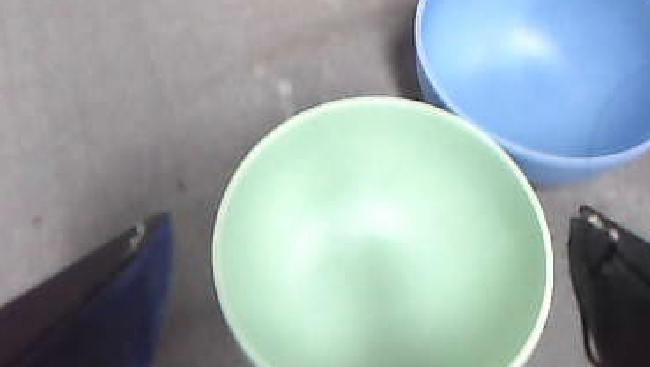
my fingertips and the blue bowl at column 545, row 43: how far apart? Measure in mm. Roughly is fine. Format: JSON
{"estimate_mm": 378}

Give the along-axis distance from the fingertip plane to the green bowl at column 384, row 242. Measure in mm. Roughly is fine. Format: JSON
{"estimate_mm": 245}

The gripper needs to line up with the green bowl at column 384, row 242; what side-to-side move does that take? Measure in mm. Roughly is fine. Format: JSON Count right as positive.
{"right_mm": 6}

